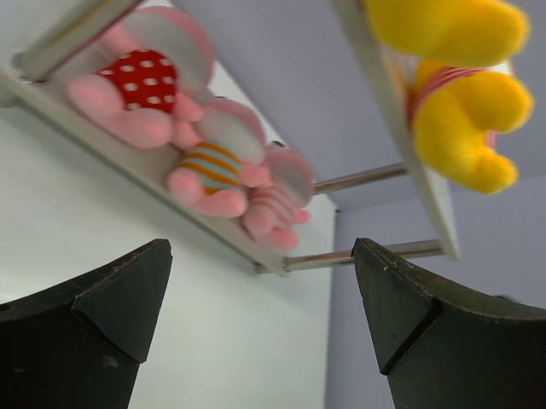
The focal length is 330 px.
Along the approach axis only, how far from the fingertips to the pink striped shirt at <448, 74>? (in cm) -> Approx. 16.7 cm.
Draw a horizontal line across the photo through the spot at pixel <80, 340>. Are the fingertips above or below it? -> The fingertips appear above the spot at pixel <80, 340> in the photo.
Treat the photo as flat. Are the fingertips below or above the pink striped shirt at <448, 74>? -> The fingertips appear below the pink striped shirt at <448, 74> in the photo.
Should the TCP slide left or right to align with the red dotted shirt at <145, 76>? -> The red dotted shirt at <145, 76>? left.
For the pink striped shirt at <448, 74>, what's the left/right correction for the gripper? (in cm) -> For the pink striped shirt at <448, 74>: 14.4 cm to the right.
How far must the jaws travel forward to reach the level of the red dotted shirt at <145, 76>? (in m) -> Still 0.227 m.
